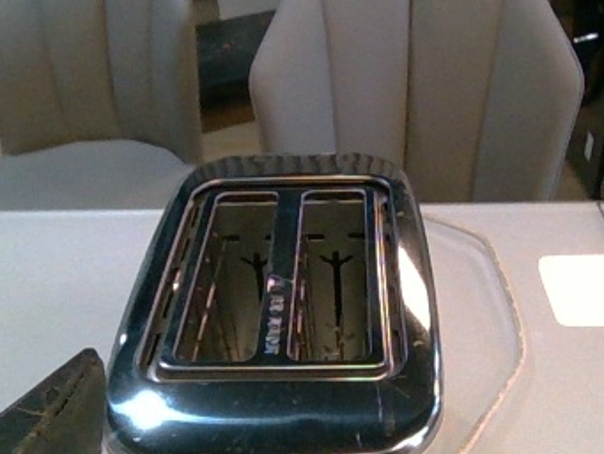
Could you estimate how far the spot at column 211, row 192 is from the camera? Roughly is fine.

433 mm

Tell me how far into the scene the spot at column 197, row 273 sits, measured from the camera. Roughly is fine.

375 mm

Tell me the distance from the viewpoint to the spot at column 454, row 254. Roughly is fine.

686 mm

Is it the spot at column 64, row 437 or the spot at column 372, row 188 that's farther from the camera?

the spot at column 372, row 188

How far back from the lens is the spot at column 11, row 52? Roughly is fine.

1425 mm

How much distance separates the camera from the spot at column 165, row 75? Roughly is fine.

1412 mm

